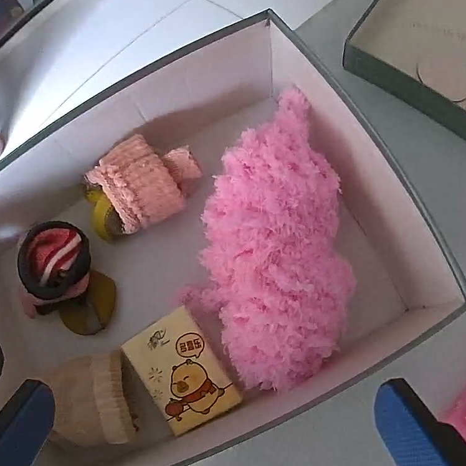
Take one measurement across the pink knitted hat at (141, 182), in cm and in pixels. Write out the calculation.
True span: about 5.8 cm
Edges: (112, 204), (187, 149)
Span in pixels = sqrt((187 - 112)^2 + (204 - 149)^2) = 93 px
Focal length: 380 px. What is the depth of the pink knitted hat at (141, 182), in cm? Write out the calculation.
Depth = focal length * true span / span in pixels = 380 * 5.8 / 93 = 23.7 cm
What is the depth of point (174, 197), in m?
0.238
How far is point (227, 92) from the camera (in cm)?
24.9
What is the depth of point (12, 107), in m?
1.015
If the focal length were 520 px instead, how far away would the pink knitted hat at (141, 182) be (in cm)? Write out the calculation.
Depth = focal length * true span / span in pixels = 520 * 5.8 / 93 = 32.4 cm
